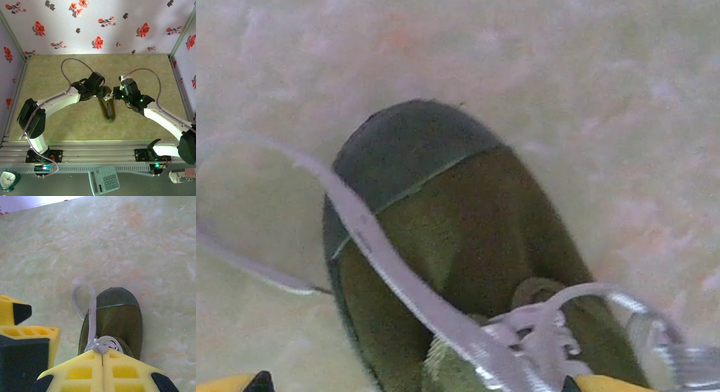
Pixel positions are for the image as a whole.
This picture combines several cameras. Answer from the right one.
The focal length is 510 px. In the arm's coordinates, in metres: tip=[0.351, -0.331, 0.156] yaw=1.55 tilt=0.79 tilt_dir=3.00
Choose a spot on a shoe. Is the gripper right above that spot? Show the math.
Shoe: at (469, 249)
Spot straight below the gripper: (386, 360)
Error right in the picture ≈ 0.031 m
Error up in the picture ≈ 0.041 m
Picture right, in the arm's axes = (cos(yaw), sin(yaw)) = (cos(1.55), sin(1.55)) = (0.021, 1.000)
Picture up, in the arm's axes = (-sin(yaw), cos(yaw)) = (-1.000, 0.021)
Move = error right × picture right + error up × picture up = 0.031 × (0.021, 1.000) + 0.041 × (-1.000, 0.021) = (-0.040, 0.032) m
New position = tip + move = (0.351, -0.331) + (-0.040, 0.032) = (0.311, -0.299) m
Length of the move = √((-0.040)² + 0.032²) = 0.051 m
Lined up (within 0.02 m)? 0.051 ≥ 0.02, so no
